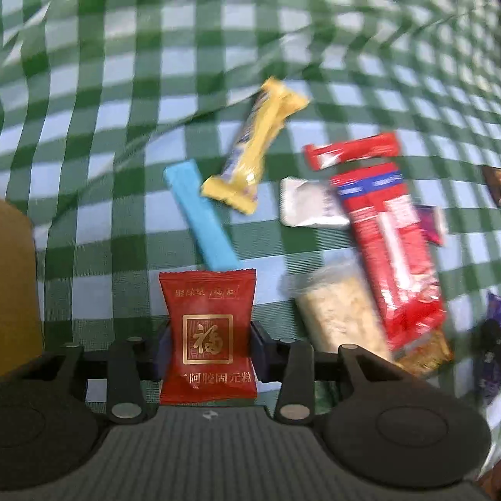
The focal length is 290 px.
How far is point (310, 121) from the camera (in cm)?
23.1
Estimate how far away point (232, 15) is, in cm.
21.2
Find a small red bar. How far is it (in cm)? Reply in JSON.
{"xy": [352, 151], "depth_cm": 22.3}
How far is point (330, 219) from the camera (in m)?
0.207
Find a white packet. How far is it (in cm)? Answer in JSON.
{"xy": [309, 202], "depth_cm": 21.0}
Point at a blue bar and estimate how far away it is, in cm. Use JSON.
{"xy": [199, 220], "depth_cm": 20.5}
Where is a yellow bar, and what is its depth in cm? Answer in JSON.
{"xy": [253, 154], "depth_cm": 19.9}
